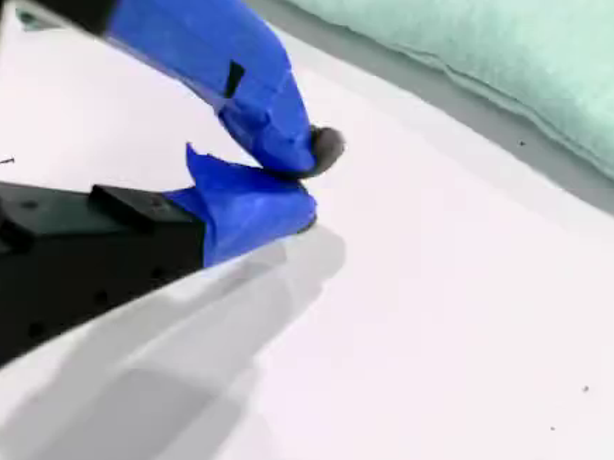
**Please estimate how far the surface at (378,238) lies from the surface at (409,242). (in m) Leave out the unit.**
0.008

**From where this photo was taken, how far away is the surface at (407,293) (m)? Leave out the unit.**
0.136

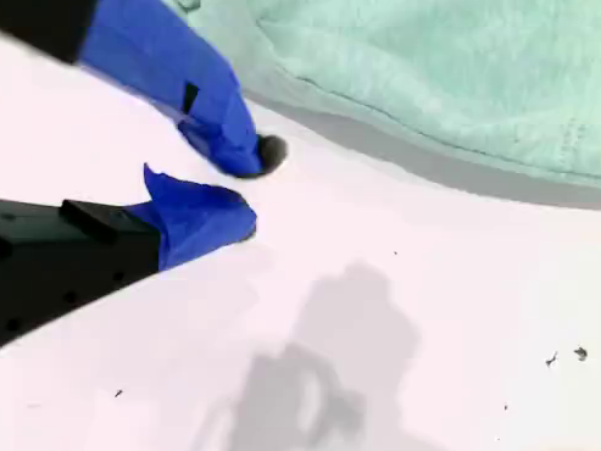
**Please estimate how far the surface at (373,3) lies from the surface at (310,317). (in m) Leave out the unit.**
0.111

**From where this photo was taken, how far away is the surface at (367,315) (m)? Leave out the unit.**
0.175

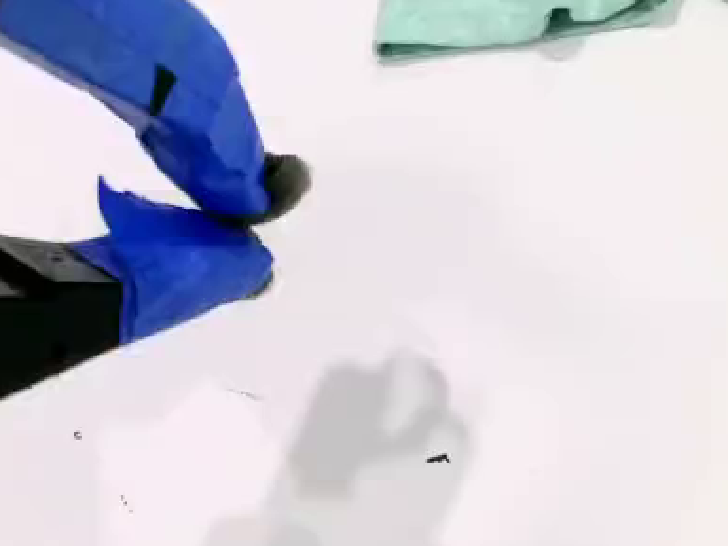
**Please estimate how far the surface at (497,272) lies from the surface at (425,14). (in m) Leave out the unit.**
0.060

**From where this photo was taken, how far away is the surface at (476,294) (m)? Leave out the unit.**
0.159

